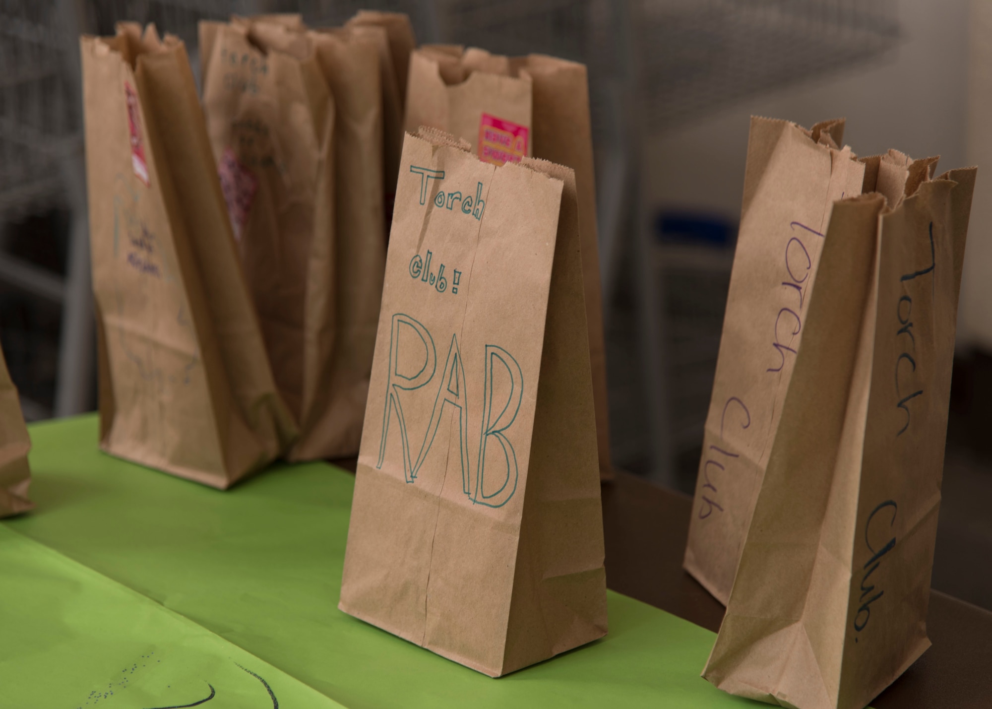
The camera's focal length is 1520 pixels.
Query: What width must the gripper clear to close on the paper bag with blue writing at (479, 420)? Answer in a sentence.
Result: Measured across, the paper bag with blue writing at (479, 420) comes to 11.5 centimetres.
Query: From this vantage point, how far off is the paper bag with blue writing at (479, 420)? Answer in a sentence.
Result: Measured from the camera, the paper bag with blue writing at (479, 420) is 76.8 centimetres away.
Query: real length of the pink sticker at (135, 134)? Answer in a sentence.
Result: The length of the pink sticker at (135, 134) is about 6.5 centimetres.
Query: How far off is the pink sticker at (135, 134) from whoever took this picture? Answer in a sentence.
Result: From the viewpoint of this photo, the pink sticker at (135, 134) is 93.4 centimetres away.
Query: wondering how long the paper bag with blue writing at (479, 420) is
Answer in a sentence.
Result: The actual length of the paper bag with blue writing at (479, 420) is close to 26.8 centimetres.
